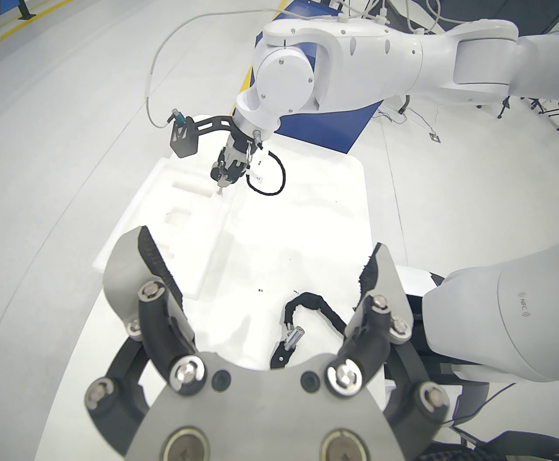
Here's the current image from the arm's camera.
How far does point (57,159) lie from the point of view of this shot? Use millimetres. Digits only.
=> 1172
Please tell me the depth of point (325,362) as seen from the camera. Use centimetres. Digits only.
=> 6.3
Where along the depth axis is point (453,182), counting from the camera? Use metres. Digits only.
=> 1.897
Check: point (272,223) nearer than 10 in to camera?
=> No.
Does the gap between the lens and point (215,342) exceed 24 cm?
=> Yes.
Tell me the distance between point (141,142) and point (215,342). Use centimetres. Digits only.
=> 145.2
